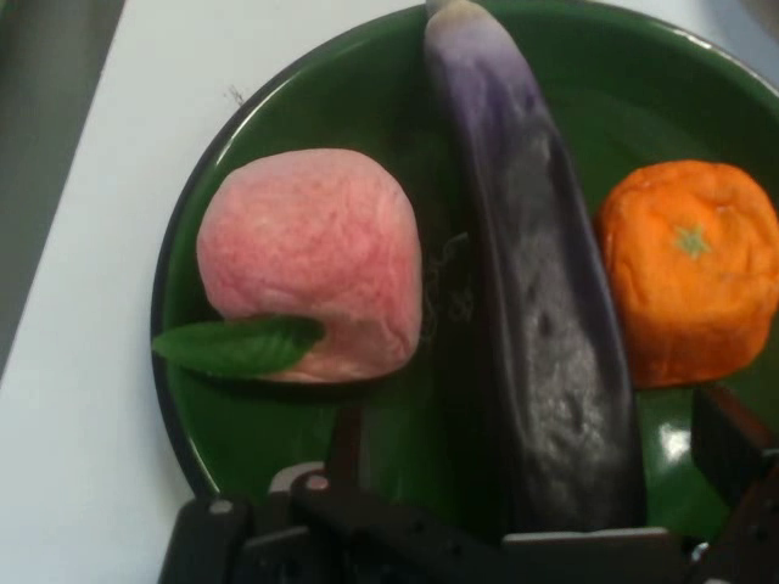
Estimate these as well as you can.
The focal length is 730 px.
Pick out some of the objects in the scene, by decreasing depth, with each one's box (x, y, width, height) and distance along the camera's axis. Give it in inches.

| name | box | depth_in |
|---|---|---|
| green plate | [152, 0, 627, 538] | 10.5 |
| purple eggplant | [425, 0, 221, 532] | 7.7 |
| pink peach | [197, 148, 224, 234] | 7.6 |

